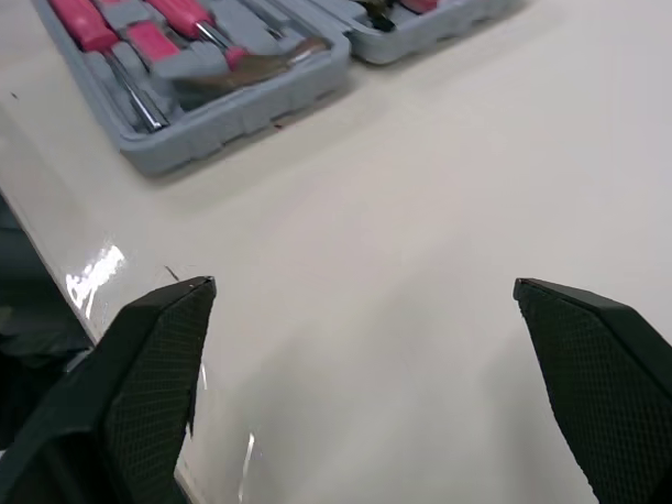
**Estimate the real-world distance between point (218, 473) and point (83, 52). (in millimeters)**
250 millimeters

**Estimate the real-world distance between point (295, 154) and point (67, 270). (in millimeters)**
108 millimeters

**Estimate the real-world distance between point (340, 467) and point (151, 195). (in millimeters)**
141 millimeters

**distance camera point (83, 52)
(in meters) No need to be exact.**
0.25 meters

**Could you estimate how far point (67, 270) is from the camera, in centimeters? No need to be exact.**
18 centimeters

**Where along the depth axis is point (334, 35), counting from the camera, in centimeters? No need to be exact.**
22 centimeters

